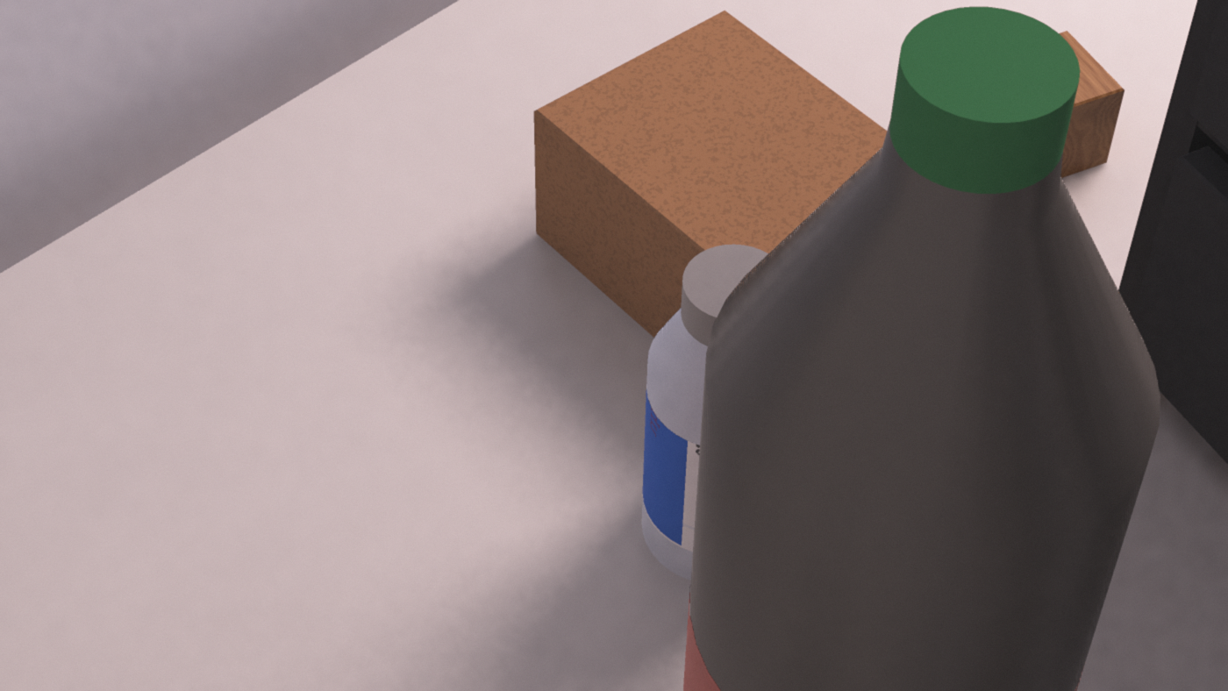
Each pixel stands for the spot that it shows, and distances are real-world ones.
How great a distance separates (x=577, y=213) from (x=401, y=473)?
0.368ft

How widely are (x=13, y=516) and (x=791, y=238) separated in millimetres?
364

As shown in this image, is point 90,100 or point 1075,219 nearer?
point 1075,219

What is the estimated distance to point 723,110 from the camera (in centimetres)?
72.3

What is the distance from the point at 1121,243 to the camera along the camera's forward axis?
76.8 centimetres

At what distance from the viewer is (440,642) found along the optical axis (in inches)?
25.48

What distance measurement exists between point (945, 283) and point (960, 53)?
4.0 cm

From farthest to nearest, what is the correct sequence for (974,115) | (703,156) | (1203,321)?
1. (703,156)
2. (1203,321)
3. (974,115)

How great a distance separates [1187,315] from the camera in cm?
67.1

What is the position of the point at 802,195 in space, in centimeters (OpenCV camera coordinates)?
(6.2, -4.9, 69.5)

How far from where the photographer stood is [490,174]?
0.788 m

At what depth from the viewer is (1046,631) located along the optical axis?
411mm

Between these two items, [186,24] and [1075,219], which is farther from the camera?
[186,24]

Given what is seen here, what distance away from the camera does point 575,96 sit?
72.7cm

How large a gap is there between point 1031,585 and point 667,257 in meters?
0.318

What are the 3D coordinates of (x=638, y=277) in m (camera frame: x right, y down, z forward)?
(0.008, -0.023, 0.721)

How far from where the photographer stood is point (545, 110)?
2.369ft
